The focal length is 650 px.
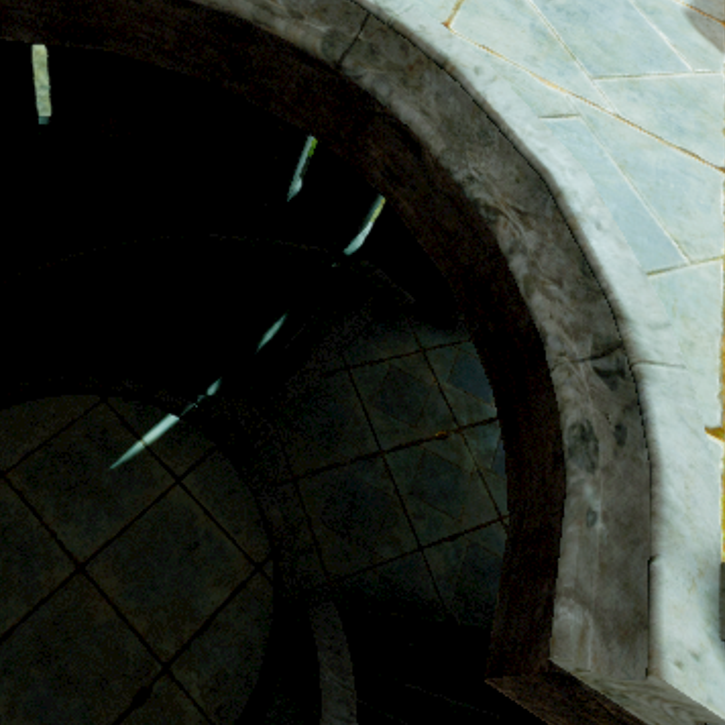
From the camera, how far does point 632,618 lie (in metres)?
1.62

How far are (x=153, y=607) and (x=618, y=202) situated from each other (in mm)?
4670

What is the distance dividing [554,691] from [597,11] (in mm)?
2734

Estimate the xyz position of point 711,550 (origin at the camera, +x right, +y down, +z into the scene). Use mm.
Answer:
(812, 428, 1664)

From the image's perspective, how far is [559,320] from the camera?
2092 mm

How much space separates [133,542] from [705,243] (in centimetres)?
478

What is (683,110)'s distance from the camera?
107 inches

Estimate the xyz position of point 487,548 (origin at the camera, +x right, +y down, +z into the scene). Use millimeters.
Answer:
(1153, 1711, 6525)

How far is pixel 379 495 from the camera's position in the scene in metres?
6.39

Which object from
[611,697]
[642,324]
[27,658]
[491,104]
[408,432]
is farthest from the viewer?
[408,432]

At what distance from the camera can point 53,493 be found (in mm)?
5394

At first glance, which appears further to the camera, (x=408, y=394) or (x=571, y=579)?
(x=408, y=394)

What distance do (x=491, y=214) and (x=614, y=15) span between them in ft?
4.79

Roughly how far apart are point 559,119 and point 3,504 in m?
5.05

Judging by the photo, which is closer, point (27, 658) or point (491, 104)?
point (491, 104)

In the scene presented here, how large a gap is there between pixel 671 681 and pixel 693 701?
6cm

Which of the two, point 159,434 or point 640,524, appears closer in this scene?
point 640,524

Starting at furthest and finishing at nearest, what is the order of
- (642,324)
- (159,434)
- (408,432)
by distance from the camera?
(408,432)
(159,434)
(642,324)

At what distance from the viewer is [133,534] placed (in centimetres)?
548

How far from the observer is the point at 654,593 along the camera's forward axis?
1.57 m

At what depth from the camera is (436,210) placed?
8.35ft

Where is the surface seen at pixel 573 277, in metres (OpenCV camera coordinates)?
(0.66, -0.28, 2.11)

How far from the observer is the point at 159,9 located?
8.02ft
